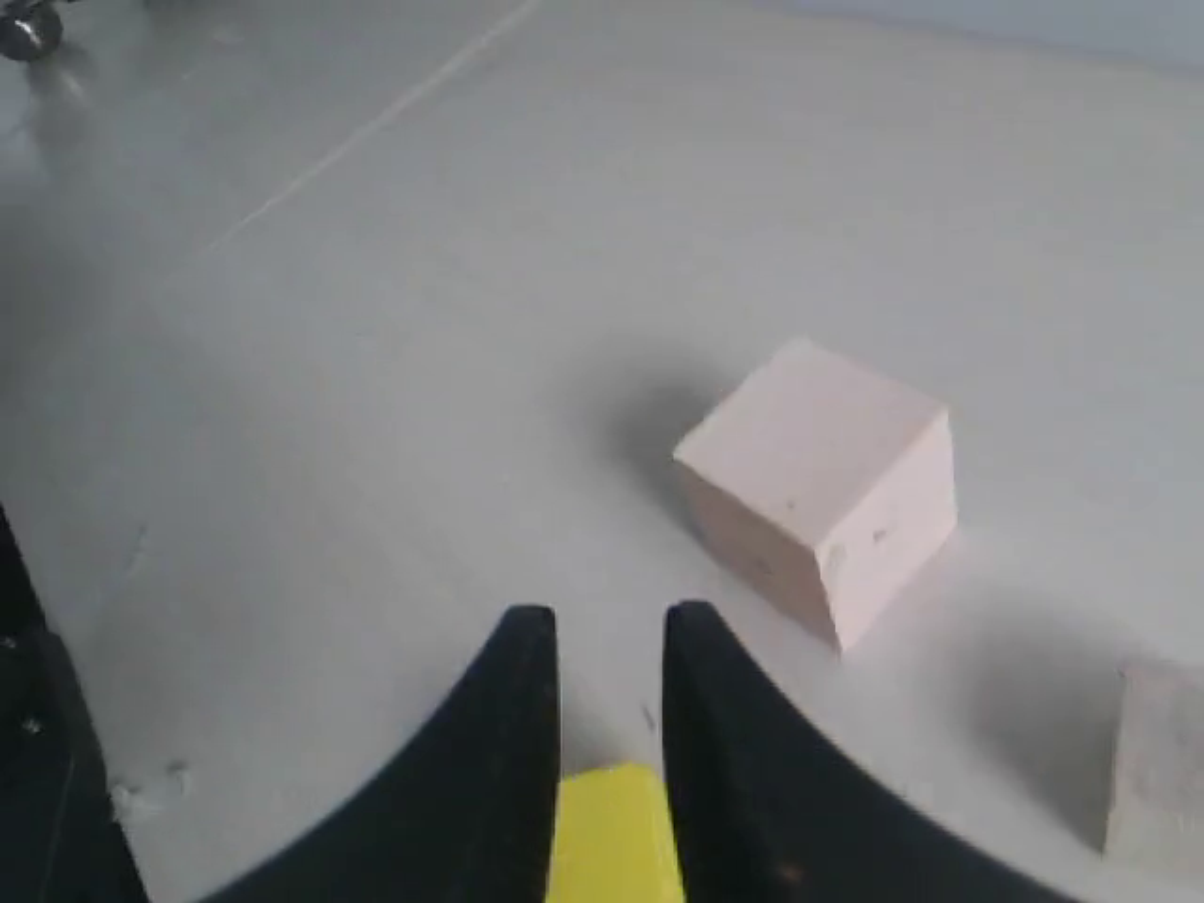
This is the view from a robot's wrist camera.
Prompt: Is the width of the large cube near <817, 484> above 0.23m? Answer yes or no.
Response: no

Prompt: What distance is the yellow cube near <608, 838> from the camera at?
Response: about 32.5cm

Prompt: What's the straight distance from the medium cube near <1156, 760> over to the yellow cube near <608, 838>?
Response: about 18.0cm

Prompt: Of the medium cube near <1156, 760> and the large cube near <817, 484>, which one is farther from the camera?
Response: the large cube

